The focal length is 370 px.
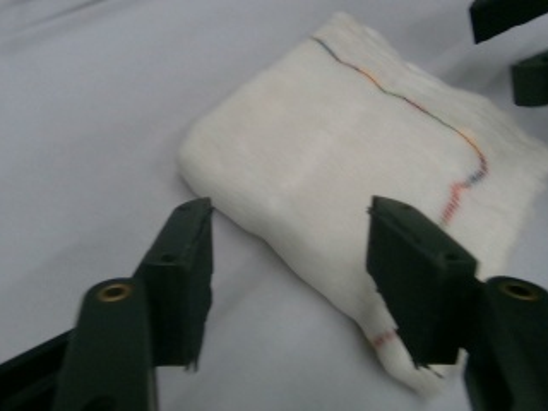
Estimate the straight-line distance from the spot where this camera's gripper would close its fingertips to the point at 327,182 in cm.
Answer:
5.0

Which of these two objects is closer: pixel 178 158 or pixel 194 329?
pixel 194 329

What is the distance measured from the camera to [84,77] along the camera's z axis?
18.2 cm

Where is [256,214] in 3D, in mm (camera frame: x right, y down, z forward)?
(-8, 4, 151)

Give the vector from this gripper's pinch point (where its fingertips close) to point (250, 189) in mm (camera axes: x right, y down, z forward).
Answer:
(-13, -14, 38)

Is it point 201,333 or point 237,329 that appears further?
point 237,329

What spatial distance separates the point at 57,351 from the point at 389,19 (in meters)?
0.269

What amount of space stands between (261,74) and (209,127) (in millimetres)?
42

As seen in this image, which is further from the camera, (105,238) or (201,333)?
(105,238)

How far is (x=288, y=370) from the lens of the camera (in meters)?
0.135

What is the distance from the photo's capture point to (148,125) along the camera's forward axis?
0.574 ft

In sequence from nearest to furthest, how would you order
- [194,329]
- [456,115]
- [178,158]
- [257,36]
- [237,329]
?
[194,329] → [237,329] → [178,158] → [456,115] → [257,36]

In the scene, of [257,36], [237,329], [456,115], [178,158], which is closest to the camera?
[237,329]

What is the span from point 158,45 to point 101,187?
94mm

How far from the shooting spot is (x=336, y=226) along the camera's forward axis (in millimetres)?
150

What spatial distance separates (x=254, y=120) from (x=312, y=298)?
81mm

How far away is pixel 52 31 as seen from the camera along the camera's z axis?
0.631 ft

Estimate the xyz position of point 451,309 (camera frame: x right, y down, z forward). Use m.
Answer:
(0.034, 0.020, 0.074)

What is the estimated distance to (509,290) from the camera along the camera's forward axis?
0.069 m

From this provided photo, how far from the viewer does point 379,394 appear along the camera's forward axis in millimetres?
137

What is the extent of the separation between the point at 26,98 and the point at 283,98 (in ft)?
0.401

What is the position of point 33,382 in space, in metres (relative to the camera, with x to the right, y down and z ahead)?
(-0.041, 0.030, 0.061)

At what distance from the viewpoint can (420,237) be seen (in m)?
0.082

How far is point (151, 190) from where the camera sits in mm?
159

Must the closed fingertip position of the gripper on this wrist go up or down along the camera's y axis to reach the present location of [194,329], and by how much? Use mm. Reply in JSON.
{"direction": "down", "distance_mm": 18}

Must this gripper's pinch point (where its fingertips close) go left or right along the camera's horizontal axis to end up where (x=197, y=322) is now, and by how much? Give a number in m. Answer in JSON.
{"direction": "left", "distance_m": 0.020}

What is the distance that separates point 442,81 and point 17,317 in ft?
0.816
